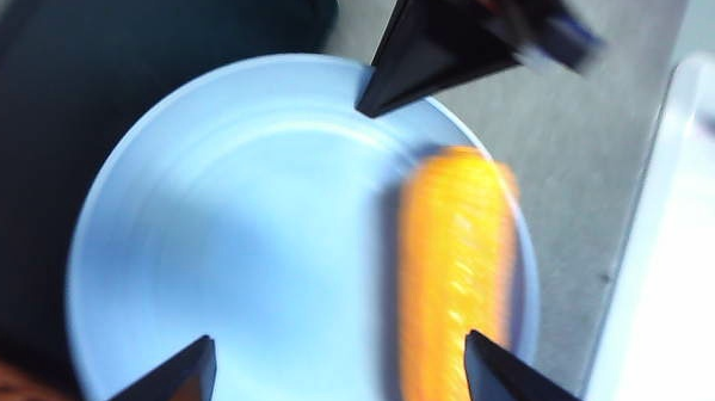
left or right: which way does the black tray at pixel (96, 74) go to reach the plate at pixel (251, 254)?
right
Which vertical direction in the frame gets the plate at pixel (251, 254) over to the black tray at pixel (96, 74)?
up
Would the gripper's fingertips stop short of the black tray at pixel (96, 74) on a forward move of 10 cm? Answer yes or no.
yes
